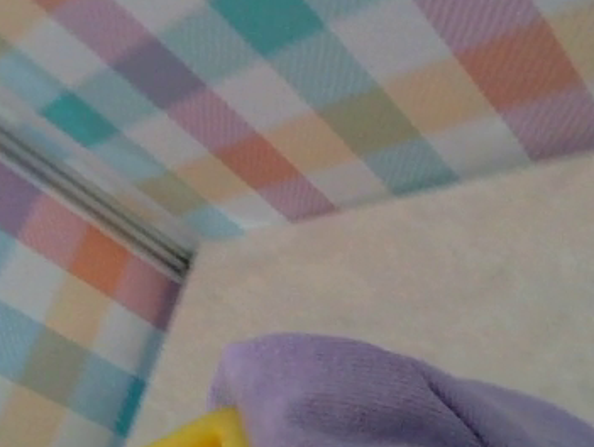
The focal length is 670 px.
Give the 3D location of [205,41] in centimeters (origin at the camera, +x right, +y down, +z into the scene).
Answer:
(-9.8, -19.4, 69.8)

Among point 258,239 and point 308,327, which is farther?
point 258,239

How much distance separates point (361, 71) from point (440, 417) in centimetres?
63.2

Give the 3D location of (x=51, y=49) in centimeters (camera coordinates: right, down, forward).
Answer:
(-29.0, -20.5, 75.9)

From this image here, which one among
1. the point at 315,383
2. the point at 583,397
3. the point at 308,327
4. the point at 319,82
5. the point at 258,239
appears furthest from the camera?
the point at 258,239

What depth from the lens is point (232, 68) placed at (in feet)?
2.37

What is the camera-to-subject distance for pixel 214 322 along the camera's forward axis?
936 millimetres

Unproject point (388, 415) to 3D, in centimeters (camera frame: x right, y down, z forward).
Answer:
(1.1, 2.3, 8.0)

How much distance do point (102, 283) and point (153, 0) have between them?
49.3cm

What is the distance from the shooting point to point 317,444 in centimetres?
7.6

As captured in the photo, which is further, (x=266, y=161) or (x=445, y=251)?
(x=266, y=161)

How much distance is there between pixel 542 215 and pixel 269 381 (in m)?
0.65

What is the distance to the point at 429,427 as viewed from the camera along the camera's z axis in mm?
82

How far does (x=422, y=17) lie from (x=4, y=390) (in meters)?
0.69

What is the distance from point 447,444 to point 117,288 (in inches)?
39.04

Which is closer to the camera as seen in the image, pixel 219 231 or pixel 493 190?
pixel 493 190

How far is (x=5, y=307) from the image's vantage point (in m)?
0.88

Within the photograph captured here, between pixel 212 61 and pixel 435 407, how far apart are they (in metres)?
0.68

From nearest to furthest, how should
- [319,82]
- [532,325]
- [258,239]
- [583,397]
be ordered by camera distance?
[583,397] < [532,325] < [319,82] < [258,239]

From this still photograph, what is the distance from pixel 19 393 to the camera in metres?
0.87

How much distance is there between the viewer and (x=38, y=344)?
0.91 m

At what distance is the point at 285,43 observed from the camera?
26.64 inches

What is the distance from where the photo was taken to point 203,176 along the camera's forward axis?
2.985 feet
